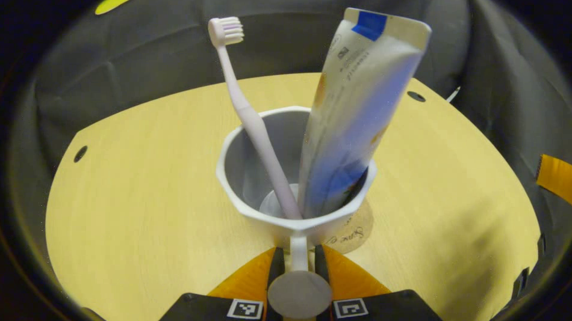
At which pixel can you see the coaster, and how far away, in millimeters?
(352,234), 176 millimeters

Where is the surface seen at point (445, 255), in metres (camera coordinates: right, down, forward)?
(0.191, 0.127, 0.143)

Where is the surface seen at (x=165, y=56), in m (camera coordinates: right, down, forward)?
(-0.330, -0.327, 0.375)

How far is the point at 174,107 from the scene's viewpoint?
355 mm

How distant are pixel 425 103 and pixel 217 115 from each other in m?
0.485

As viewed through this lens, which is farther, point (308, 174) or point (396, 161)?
point (396, 161)

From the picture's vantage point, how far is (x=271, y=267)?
0.341 ft

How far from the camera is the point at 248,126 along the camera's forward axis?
109mm

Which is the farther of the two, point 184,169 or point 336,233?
point 184,169

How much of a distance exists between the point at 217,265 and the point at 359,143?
18.2cm

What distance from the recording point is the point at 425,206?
0.629ft

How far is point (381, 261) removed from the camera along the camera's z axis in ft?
0.502

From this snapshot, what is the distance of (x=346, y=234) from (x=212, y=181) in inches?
6.75

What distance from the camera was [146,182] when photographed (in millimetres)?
224

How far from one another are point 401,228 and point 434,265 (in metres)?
0.074

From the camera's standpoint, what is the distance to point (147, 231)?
176 mm

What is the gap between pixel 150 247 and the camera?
163 millimetres

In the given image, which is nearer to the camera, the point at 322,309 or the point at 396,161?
the point at 322,309

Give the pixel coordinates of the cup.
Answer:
[293, 187]
